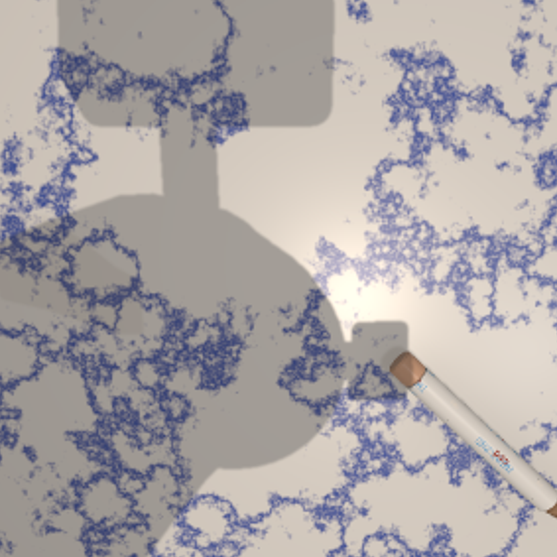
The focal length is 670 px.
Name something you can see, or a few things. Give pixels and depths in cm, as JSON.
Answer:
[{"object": "marker", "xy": [479, 435], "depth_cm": 29.3}]

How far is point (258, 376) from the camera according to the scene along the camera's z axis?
1.012 feet

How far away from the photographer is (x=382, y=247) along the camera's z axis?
0.302 meters

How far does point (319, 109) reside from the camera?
0.981 feet

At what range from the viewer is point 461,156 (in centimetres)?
29.7

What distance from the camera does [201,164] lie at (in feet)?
0.995

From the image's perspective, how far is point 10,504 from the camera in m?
0.319

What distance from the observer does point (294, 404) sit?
30.9cm
